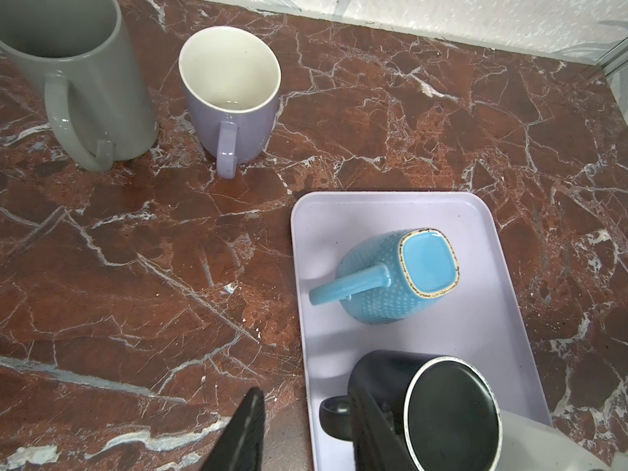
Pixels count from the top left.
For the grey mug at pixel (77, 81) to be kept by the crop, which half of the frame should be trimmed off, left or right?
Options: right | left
right
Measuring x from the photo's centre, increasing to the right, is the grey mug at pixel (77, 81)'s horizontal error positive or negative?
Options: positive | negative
negative
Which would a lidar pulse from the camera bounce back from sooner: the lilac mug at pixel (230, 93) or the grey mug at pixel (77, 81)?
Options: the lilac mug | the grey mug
the grey mug
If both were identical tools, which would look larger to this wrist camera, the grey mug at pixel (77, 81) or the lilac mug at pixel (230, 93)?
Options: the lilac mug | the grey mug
the grey mug
